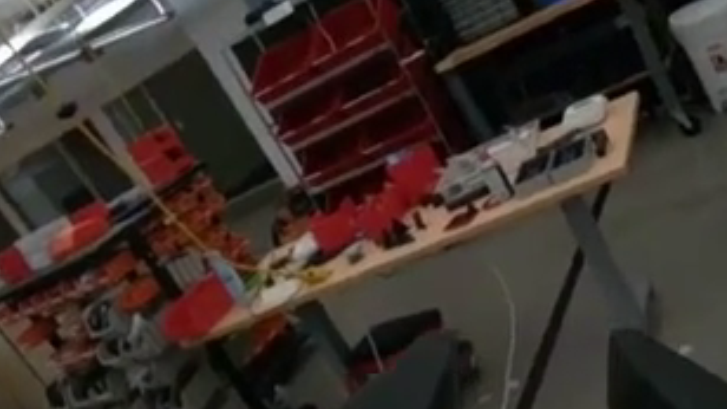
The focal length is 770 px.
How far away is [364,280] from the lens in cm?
270.5

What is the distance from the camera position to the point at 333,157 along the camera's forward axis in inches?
243.43

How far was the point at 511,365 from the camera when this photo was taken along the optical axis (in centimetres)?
320.0

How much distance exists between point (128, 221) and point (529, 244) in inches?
82.83

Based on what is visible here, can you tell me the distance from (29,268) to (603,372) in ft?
8.079

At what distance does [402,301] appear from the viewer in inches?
175.18

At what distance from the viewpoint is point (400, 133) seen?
19.213 feet

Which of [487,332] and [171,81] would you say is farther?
[171,81]

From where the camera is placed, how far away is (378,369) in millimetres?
3303

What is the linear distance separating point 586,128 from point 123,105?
183.97 inches

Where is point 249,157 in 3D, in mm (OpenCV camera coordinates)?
(-931, -390, 6675)

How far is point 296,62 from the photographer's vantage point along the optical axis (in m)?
6.209

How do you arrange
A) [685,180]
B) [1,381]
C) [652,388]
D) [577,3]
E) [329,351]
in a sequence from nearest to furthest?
[652,388], [329,351], [685,180], [577,3], [1,381]

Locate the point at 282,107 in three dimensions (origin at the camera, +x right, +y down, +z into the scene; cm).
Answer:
(-62.1, -76.8, 632.2)

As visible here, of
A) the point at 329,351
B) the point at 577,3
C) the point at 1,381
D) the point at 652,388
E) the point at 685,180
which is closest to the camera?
the point at 652,388

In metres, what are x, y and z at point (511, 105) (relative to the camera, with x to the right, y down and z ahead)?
(1.073, -0.713, 5.456)

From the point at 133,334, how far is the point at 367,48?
3.229 metres

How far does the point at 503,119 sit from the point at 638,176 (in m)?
1.443

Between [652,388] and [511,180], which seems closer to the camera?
[652,388]

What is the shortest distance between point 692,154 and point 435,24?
2.252 metres

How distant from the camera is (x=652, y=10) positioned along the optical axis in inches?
192.10

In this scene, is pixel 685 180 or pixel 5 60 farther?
pixel 5 60

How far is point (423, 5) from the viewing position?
5.660 meters
